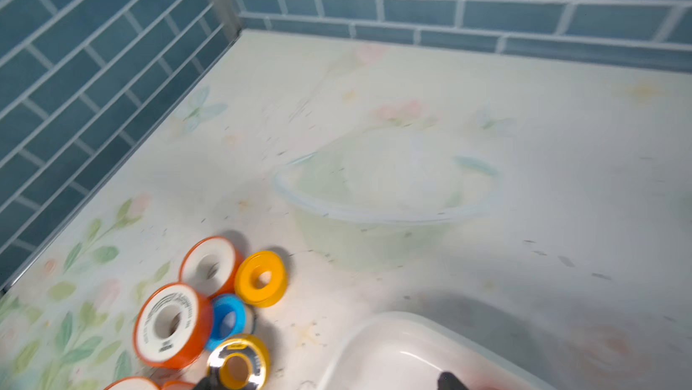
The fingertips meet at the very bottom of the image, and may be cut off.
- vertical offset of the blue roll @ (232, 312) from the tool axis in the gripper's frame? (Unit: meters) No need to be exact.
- The gripper's vertical error to the blue roll @ (232, 312), expressed in its own frame, is 0.13 m down.
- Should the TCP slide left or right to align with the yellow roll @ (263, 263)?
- Confirmed: left.
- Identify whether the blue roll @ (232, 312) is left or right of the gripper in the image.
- Confirmed: left.
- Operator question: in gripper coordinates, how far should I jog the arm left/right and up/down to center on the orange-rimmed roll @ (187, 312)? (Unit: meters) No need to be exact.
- Shift 0.13 m to the left and 0.11 m down.
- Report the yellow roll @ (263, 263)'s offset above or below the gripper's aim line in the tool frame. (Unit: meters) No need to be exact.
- The gripper's vertical error to the yellow roll @ (263, 263), expressed in its own frame, is 0.09 m down.
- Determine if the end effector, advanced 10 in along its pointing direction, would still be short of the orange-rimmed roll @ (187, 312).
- No.
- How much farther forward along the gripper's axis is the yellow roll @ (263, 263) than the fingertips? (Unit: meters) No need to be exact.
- Roughly 0.21 m ahead of the tips.
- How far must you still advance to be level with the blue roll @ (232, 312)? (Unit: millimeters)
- Roughly 169 mm ahead of the tips.
